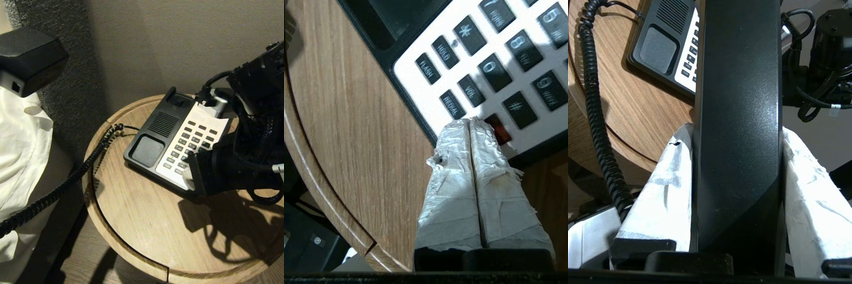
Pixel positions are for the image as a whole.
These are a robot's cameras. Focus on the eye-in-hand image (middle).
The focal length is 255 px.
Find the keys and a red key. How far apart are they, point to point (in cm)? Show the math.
Keys: at (500, 74), depth ≈ 10.9 cm
Red key: at (499, 128), depth ≈ 11.6 cm
Difference across the image ≈ 2.3 cm
Depth difference = 11.6 - 10.9 = 0.7 cm
Total distance = sqrt(difference across the image^2 + depth difference^2) = sqrt(2.3^2 + 0.7^2) = 2.4 cm
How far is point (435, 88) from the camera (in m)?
0.124
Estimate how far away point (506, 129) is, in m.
0.115
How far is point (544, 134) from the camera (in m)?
0.109
